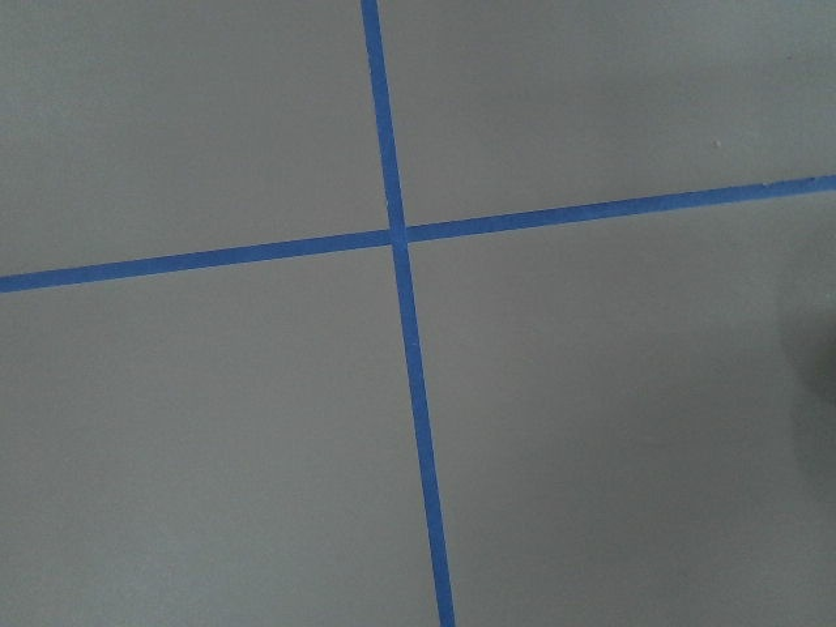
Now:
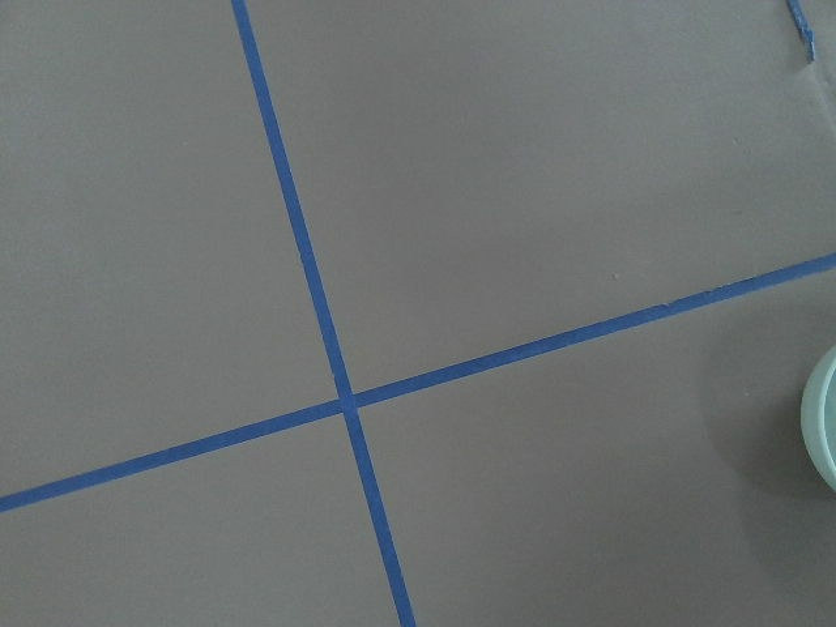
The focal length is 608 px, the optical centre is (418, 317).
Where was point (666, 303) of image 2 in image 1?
[766, 183]
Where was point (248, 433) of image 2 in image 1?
[286, 249]
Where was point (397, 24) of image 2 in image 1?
out of view
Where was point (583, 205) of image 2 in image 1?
[698, 56]
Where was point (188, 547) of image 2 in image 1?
[207, 360]
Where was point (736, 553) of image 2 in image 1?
[778, 456]
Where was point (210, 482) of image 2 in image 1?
[239, 296]
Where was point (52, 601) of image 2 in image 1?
[56, 392]
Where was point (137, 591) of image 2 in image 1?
[148, 395]
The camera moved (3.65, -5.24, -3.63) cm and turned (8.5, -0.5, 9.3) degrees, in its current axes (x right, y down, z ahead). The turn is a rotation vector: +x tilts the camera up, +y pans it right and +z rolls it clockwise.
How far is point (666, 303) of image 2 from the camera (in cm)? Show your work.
In image 1: (766, 183)
Lens distortion: small
Without the rotation = (766, 183) rotated by (-8.5, 0.5, -9.3) degrees = (745, 221)
Shift in y = 221 - 303 = -82 px
Pixels from centre = 221 - 317 = -96 px
Depth = (focal length · move down - pixels from centre · move ahead) / shift = (608 · (-5.24) - (-96) · (-3.63)) / (-82) = (-3185.92 - 348.48) / (-82) = -3534.4 / (-82) = 43.1 cm
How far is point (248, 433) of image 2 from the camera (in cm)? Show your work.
In image 1: (286, 249)
Lens distortion: small
Without the rotation = (286, 249) rotated by (-8.5, 0.5, -9.3) degrees = (290, 361)
Shift in y = 361 - 433 = -72 px
Pixels from centre = 361 - 317 = 44 px
Depth = (focal length · move down - pixels from centre · move ahead) / shift = (608 · (-5.24) - 44 · (-3.63)) / (-72) = (-3185.92 - (-159.72)) / (-72) = -3026.2 / (-72) = 42.0 cm
